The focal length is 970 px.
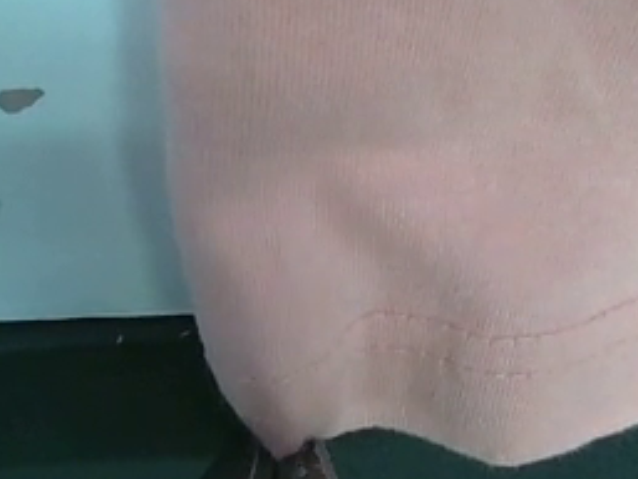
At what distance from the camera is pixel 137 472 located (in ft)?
0.497

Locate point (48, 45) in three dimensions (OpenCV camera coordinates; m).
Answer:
(-0.029, -0.020, 0.103)

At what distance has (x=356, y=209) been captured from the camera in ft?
0.383

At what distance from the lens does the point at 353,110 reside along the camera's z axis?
109 millimetres

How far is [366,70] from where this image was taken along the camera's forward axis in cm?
10.6

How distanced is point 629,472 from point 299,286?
8.5 cm

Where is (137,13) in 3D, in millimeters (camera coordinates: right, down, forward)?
(-19, -24, 103)

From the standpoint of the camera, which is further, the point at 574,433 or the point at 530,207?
the point at 574,433

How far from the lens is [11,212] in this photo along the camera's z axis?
117 millimetres

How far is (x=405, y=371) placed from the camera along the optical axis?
134 millimetres

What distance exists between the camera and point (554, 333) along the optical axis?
133mm

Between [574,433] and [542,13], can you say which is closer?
[542,13]

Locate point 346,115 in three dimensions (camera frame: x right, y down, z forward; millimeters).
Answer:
(3, -14, 109)

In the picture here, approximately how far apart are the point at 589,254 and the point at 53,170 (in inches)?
2.71

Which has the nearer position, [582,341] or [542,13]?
[542,13]

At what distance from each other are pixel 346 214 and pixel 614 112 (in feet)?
0.112

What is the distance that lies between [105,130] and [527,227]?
5.3 cm

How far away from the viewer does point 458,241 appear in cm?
12.2

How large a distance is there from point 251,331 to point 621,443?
0.258ft

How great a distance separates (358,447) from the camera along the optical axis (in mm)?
155
